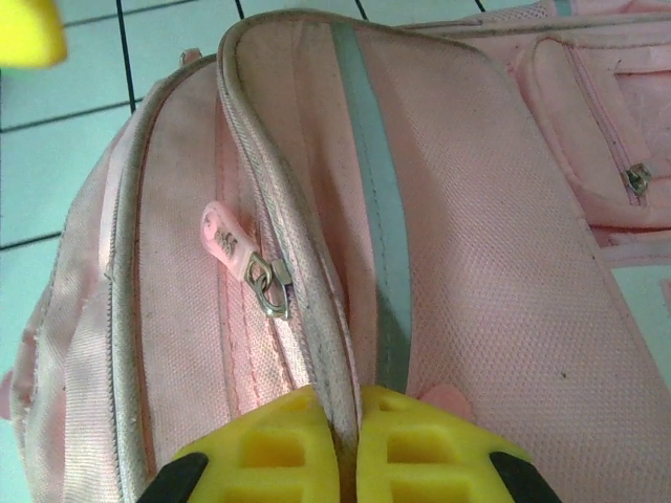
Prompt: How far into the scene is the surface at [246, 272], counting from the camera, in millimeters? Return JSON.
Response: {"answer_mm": 110}

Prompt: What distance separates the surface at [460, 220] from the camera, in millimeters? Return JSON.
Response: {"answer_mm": 164}

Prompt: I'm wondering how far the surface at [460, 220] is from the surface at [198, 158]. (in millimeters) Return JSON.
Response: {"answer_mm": 101}

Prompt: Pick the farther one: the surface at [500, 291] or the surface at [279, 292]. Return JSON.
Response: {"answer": "surface at [500, 291]"}

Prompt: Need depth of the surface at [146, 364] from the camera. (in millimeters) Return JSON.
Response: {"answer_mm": 114}

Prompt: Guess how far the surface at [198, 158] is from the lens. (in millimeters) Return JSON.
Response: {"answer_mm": 143}

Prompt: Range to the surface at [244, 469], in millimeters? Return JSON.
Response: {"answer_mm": 60}

